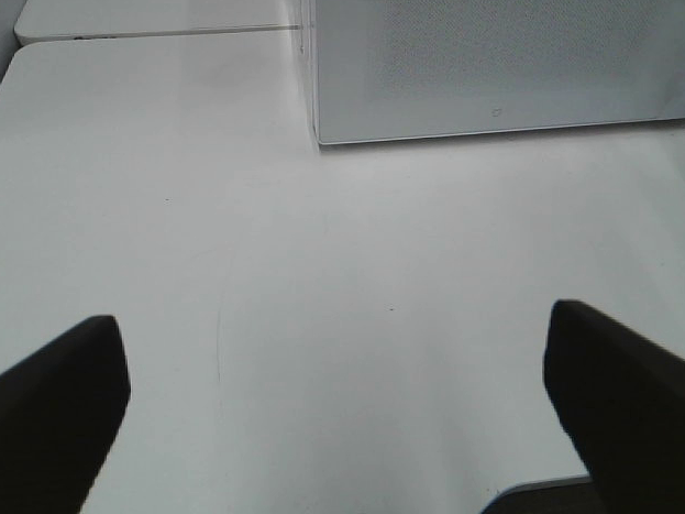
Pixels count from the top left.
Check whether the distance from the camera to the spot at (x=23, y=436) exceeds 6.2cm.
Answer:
Yes.
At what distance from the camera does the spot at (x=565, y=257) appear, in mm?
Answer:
468mm or so.
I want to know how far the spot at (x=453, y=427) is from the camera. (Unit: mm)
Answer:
About 376mm.
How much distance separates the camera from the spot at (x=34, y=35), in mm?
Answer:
693mm.
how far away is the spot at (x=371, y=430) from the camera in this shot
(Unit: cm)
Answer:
I'd say 37.4cm.
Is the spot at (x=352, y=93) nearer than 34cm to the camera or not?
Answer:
No.
